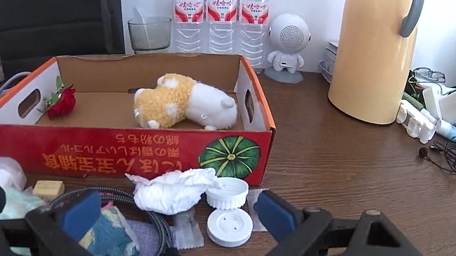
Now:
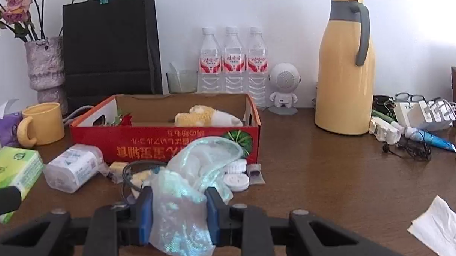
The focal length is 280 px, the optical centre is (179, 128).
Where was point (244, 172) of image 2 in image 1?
[243, 207]
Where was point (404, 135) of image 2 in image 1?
[437, 131]
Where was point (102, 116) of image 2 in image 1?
[36, 91]
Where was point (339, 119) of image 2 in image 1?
[363, 100]
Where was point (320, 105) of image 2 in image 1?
[338, 78]
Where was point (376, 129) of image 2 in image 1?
[407, 119]
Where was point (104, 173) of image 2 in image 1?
hidden
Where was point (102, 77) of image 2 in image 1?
[42, 32]
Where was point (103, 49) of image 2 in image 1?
out of view
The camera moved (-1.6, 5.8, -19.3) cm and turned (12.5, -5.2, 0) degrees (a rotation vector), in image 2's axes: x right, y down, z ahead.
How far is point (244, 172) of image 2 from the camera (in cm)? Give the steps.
Same point in image 1: (243, 207)
Lens distortion: small
With the camera's turn undone = (243, 207) rotated by (-12.5, 5.2, 0) degrees = (278, 282)
Disparity in y = 282 - 172 = 110 px
Pixels from centre = 282 - 128 = 154 px
Depth = (focal length * move down - pixels from centre * move ahead) / disparity = (280 * 5.8 - 154 * (-19.3)) / 110 = (1624 - (-2972.2)) / 110 = 4596.2 / 110 = 41.8 cm
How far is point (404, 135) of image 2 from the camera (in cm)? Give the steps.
Same point in image 1: (437, 131)
Lens distortion: too large to triangulate
Estimated depth ~ 49.8 cm
